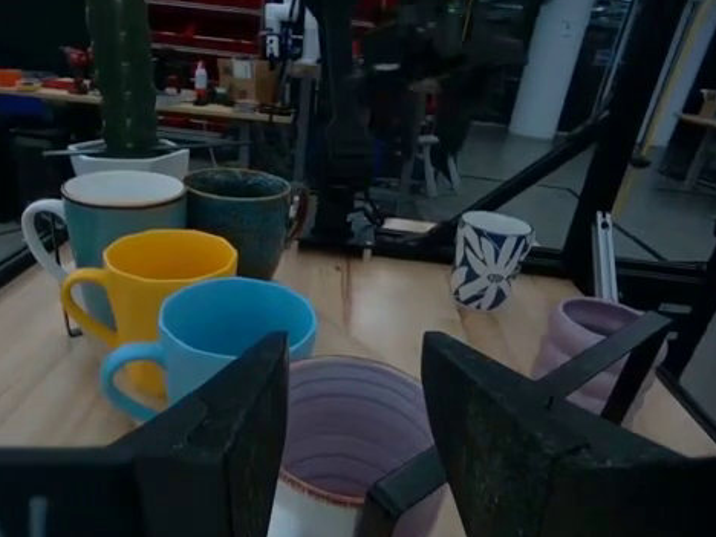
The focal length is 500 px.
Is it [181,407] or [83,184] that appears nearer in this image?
[181,407]

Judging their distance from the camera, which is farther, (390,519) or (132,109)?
(132,109)

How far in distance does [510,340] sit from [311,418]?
0.40 m

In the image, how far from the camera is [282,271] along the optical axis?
2.174 ft

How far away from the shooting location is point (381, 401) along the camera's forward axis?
25.0 cm

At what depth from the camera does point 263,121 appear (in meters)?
2.85

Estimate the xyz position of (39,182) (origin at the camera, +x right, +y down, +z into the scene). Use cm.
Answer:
(-188.1, -50.7, 276.4)

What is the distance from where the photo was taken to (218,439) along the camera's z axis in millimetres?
60

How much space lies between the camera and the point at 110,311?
0.35m

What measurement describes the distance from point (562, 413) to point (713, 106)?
5.87m

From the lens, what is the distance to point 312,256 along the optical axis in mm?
726

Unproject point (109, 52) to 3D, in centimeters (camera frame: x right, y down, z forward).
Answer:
(-29.1, -25.2, 55.5)

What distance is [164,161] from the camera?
574 mm

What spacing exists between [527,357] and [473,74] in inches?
12.07

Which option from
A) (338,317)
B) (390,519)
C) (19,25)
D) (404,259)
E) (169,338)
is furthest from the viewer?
(19,25)

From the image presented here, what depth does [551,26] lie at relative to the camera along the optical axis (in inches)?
197.58

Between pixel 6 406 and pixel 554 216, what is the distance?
3.54 meters

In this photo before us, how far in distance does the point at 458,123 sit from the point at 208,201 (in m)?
0.25

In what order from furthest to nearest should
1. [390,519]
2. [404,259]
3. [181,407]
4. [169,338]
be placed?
1. [404,259]
2. [169,338]
3. [390,519]
4. [181,407]

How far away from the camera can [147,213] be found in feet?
1.19

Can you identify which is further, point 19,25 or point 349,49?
point 19,25

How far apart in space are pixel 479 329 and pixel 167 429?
56.8 centimetres

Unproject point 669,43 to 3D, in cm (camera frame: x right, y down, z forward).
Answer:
(37.2, -27.0, 62.3)
